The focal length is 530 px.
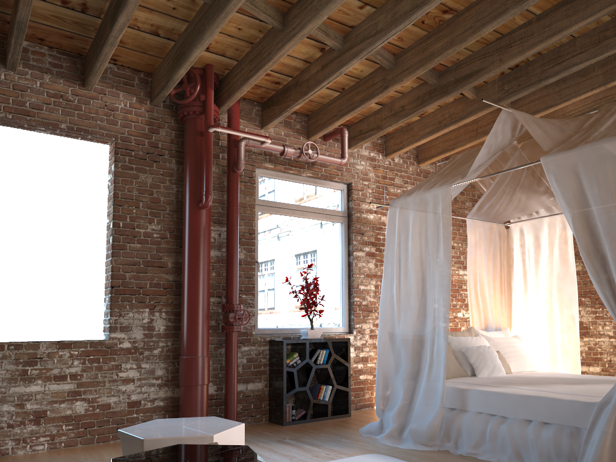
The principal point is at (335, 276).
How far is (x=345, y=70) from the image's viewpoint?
458 cm

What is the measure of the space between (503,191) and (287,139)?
239cm

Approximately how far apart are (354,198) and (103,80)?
2.95 meters

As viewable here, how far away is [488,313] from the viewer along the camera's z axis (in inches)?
221

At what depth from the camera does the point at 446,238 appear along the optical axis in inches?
169

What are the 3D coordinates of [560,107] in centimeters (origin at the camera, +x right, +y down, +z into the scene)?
(234, -175, 551)

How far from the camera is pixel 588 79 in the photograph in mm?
5208

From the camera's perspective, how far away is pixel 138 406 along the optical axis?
4.72 metres

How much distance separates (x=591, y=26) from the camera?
4.56 metres

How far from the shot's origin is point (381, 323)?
4779 mm

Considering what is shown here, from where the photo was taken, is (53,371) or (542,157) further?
(53,371)

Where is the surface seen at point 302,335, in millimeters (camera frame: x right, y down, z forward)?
(-338, 619, 5620)

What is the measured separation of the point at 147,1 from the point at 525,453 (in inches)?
168

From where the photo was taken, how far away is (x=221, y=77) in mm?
5142

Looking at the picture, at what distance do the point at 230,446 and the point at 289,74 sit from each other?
3.96m

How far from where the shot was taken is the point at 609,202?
3.28m

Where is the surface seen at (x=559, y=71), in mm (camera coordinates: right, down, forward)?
(2037, -1861, 4817)

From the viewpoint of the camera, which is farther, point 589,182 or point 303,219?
point 303,219

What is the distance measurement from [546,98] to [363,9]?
96.1 inches

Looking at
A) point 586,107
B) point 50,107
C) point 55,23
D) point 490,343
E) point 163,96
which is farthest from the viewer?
point 586,107

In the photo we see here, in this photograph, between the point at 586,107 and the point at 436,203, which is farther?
the point at 586,107

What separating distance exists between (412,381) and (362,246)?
229 centimetres

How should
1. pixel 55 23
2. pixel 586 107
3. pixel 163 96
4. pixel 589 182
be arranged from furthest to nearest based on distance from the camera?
pixel 586 107
pixel 163 96
pixel 55 23
pixel 589 182
